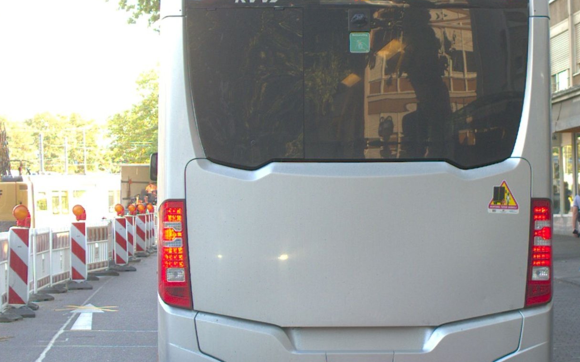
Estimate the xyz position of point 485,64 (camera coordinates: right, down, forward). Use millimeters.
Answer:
(1188, -704, 9942)

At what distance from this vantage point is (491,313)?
9919mm

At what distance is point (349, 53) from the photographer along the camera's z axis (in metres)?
9.87

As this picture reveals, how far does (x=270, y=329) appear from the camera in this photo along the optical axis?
9.82m

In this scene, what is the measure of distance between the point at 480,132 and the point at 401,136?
0.49m

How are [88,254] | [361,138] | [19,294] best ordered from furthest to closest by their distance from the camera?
[88,254], [19,294], [361,138]

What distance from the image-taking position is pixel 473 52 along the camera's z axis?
993cm

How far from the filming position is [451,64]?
32.5ft

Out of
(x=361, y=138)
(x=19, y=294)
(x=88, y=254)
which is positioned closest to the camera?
(x=361, y=138)

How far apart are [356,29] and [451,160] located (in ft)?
3.24

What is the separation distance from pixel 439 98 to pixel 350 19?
0.72 metres

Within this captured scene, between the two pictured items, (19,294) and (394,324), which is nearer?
(394,324)

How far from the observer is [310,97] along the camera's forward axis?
988cm

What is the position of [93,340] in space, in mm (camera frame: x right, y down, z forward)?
(-2142, 1730, 17688)

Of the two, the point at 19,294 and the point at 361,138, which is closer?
the point at 361,138

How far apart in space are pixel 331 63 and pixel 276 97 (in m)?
0.39

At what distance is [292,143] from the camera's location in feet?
32.3

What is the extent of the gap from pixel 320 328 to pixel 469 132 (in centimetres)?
148

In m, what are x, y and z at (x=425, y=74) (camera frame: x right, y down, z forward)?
(0.82, -0.64, 9.87)

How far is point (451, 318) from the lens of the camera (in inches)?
390

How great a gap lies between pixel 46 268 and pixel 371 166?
15.7m

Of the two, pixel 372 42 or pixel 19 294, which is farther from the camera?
pixel 19 294

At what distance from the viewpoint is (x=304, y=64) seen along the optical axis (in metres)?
9.86
